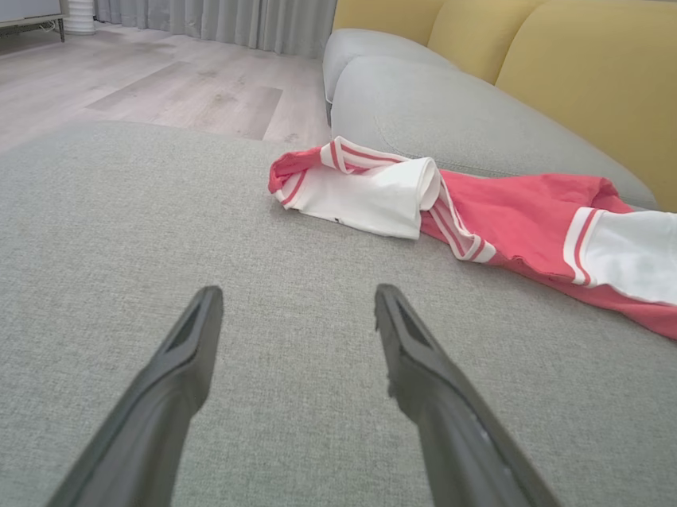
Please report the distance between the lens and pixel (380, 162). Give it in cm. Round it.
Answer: about 31 centimetres
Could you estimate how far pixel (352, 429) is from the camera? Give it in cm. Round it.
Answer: about 19 centimetres
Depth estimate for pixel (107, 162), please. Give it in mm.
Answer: about 338 millimetres
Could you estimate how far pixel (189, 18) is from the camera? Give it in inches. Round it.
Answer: about 131 inches
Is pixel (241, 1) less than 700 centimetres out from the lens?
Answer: yes
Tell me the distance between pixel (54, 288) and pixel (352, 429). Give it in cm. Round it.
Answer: about 18 centimetres
